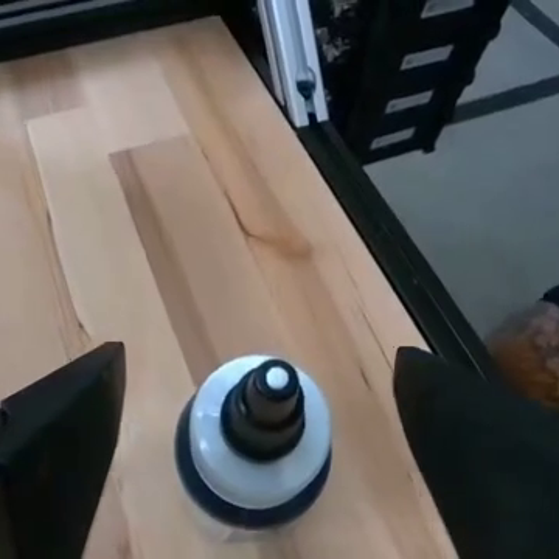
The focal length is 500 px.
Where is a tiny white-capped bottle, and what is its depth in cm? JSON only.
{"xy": [253, 429], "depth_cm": 8.4}
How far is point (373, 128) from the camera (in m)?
0.43
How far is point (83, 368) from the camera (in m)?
0.09
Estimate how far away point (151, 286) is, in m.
0.22
